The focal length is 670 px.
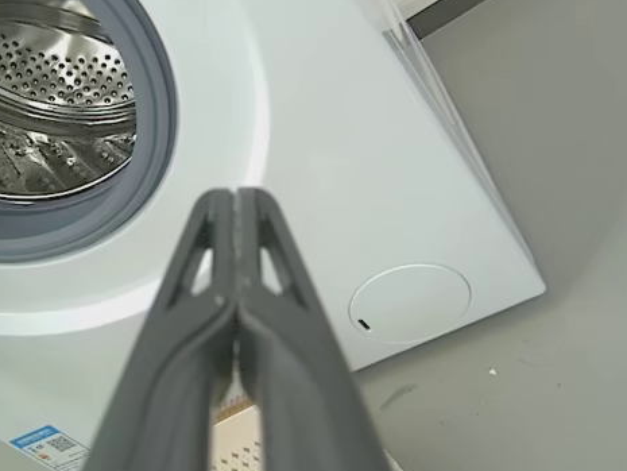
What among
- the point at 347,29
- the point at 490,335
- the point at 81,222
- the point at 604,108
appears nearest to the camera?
the point at 347,29

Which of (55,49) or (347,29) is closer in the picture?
(347,29)

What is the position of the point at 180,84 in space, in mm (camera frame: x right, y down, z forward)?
(-104, -116, 498)

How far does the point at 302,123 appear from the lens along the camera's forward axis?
1.666 ft

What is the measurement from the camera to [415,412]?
70.0cm

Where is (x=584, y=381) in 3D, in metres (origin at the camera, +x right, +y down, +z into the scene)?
(0.231, 0.125, 0.630)

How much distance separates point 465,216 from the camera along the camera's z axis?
589 millimetres

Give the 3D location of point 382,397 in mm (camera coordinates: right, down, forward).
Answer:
(67, 166, 729)

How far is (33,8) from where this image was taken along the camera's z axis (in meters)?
0.809

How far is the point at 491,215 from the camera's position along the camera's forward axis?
592mm

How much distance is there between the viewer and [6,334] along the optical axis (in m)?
0.646

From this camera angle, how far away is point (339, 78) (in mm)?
486

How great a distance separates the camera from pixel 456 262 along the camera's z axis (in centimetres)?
62.5

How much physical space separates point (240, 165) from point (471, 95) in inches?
20.24

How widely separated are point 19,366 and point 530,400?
0.500 m

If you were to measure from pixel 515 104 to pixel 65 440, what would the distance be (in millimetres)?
696

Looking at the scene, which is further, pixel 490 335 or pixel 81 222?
pixel 490 335

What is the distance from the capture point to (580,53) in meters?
0.890

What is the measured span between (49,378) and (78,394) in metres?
0.040

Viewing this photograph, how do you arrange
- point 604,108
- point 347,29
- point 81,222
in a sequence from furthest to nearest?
point 604,108, point 81,222, point 347,29

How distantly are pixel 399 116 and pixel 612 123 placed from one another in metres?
0.387

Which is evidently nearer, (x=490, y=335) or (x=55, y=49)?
(x=490, y=335)

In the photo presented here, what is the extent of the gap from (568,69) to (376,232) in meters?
0.446
